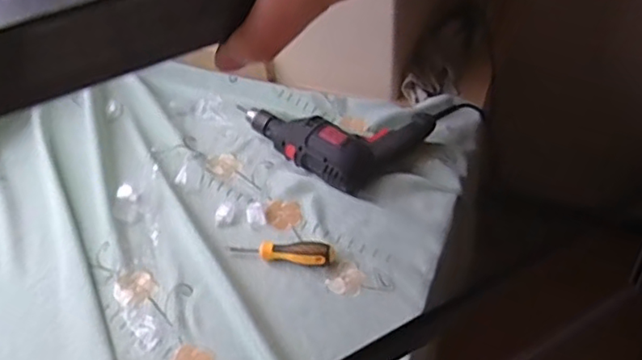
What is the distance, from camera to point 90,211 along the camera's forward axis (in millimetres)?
923

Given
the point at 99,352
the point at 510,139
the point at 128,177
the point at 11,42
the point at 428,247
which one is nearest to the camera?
the point at 11,42

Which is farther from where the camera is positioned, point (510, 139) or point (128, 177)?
point (510, 139)

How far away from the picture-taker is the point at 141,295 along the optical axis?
2.706 feet

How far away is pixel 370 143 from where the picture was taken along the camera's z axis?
91.9 cm

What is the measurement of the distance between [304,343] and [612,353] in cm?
102.1

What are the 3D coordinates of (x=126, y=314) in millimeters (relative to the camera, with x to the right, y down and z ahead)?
(-266, 184, 804)

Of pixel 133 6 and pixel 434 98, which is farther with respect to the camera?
pixel 434 98

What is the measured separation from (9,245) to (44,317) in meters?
0.161

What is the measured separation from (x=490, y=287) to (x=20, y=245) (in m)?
0.783

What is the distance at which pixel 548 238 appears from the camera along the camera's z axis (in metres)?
1.641

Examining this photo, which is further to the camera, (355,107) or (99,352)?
(355,107)

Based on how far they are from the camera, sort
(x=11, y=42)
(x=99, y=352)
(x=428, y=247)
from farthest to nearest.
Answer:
(x=428, y=247), (x=99, y=352), (x=11, y=42)

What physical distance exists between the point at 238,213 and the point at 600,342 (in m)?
1.023

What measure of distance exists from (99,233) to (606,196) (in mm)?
1251

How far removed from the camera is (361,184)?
35.67 inches

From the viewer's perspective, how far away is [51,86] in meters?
0.228

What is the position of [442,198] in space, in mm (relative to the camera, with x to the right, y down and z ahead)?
(191, 30, 922)

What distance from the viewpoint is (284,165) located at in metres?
0.979

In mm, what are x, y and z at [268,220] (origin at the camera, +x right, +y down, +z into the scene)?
(-80, 63, 902)

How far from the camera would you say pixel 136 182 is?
95.7 cm

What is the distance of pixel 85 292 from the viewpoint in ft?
2.712

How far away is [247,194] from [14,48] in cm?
73.7
